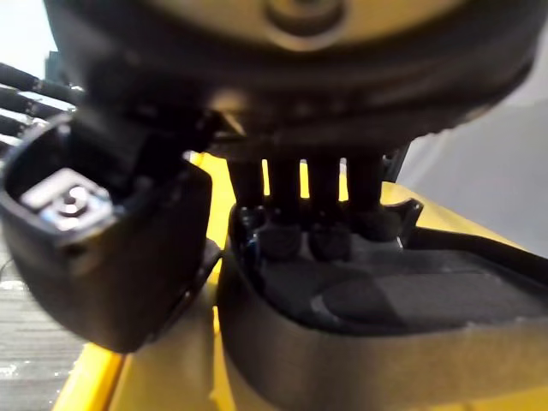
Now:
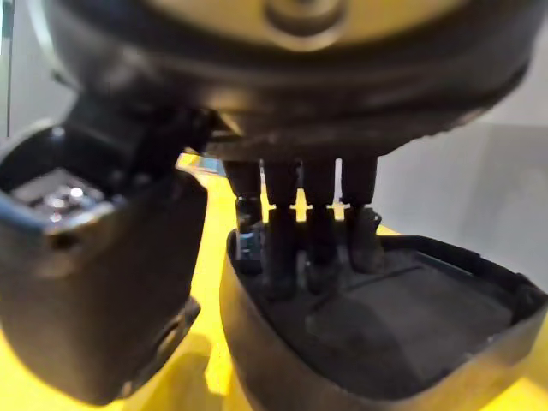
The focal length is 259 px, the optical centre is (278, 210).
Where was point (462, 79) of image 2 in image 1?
on the gripper
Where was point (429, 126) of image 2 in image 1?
on the gripper
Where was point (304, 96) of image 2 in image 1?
on the gripper
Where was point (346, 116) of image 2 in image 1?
on the gripper
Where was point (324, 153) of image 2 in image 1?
on the gripper
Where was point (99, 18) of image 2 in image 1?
on the gripper
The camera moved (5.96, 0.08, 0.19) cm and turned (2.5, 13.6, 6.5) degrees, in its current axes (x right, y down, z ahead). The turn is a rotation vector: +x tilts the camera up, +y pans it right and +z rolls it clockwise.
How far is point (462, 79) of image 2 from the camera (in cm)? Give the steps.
Match in image 1: it moves with the camera, so can't triangulate
Depth ≈ 4.9 cm
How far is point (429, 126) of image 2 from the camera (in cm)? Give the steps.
Match in image 1: it moves with the camera, so can't triangulate
Depth ≈ 6.4 cm
